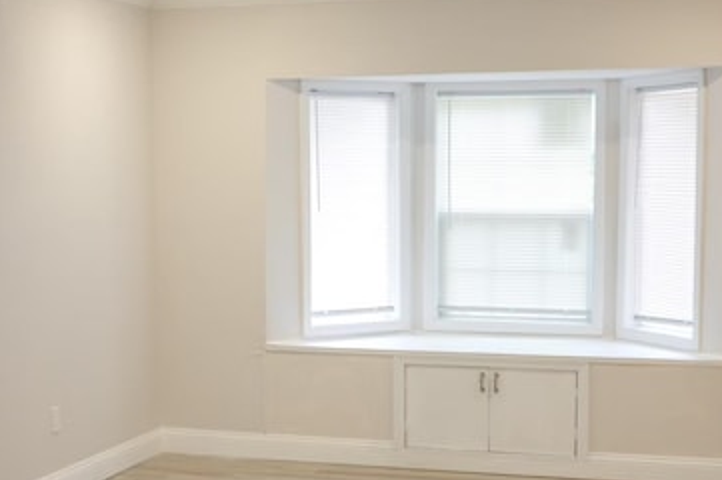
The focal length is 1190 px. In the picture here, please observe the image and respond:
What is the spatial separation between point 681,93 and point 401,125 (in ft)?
4.97

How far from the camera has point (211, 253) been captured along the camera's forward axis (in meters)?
6.36

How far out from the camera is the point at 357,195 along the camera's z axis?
6604mm

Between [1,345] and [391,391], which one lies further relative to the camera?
[391,391]

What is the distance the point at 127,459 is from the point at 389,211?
1.97 metres

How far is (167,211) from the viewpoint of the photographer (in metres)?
6.41

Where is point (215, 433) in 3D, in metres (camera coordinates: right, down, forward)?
(-0.79, 1.04, 6.39)

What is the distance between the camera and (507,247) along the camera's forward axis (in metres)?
6.67

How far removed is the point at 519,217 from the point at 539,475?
4.86 feet

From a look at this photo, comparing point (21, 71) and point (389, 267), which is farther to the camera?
point (389, 267)

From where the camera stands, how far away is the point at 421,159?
671cm

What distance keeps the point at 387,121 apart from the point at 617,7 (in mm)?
1441

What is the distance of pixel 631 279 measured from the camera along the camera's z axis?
21.0ft

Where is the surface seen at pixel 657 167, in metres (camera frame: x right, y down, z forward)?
(1.53, -0.38, 6.22)

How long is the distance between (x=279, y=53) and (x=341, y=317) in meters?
1.48

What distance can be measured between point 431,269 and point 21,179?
95.8 inches

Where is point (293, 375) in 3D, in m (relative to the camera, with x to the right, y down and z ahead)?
(-0.36, 0.72, 6.29)

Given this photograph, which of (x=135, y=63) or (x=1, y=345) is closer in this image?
(x=1, y=345)

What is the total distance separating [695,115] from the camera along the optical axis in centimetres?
598

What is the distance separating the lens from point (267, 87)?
6.25 meters

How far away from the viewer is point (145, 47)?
6345 mm
